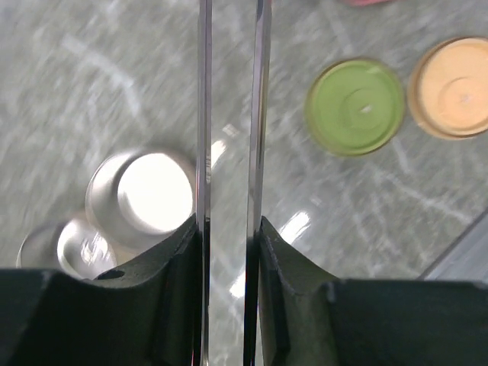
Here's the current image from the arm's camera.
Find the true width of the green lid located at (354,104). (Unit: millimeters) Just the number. 115
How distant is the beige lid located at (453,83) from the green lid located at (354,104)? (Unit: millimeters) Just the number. 112
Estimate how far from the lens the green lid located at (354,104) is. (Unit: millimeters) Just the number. 344
